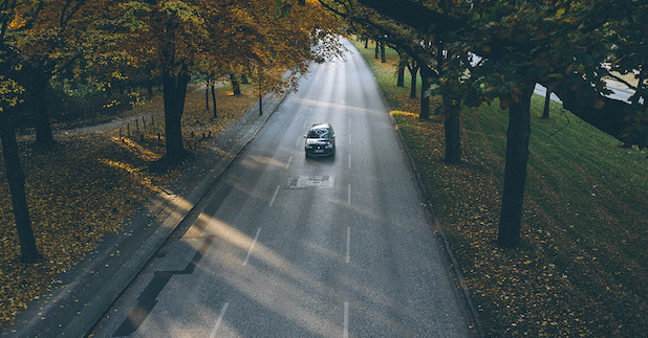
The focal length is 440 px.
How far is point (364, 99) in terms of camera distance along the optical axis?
39.0 m

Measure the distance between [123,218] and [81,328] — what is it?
20.3ft

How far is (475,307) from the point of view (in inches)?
427

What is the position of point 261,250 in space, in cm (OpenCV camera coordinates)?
(-201, 263, 1401)

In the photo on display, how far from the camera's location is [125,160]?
21.7 m

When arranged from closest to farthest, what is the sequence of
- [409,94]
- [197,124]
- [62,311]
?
[62,311] < [197,124] < [409,94]

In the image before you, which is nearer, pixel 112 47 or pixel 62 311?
pixel 62 311

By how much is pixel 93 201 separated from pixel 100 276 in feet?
18.3

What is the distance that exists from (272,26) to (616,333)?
16.7 meters

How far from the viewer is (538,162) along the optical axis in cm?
2137

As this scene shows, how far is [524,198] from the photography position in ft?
55.9

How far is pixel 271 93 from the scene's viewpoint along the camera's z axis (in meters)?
41.4

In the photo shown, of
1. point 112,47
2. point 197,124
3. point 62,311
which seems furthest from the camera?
point 197,124

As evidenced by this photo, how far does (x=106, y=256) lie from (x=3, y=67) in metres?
6.16

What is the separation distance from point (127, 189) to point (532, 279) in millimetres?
15477

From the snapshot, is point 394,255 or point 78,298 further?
point 394,255

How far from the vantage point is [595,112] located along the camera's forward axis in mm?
6957

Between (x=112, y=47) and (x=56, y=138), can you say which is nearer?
(x=112, y=47)

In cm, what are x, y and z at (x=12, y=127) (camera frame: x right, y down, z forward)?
(-837, -112, 1174)

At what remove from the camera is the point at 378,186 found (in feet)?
63.1

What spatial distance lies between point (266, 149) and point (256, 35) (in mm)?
8004

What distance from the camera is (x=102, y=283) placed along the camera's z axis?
39.6 feet

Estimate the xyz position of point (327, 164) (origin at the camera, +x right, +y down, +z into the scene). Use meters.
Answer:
(0.19, -0.21, 22.41)
